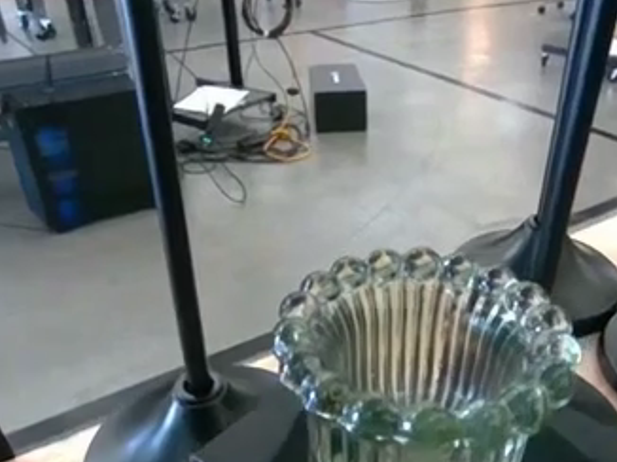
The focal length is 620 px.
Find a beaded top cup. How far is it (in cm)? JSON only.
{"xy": [426, 347], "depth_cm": 11.6}
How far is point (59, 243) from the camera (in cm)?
228.8
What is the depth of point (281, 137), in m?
3.033
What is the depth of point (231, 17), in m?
3.132
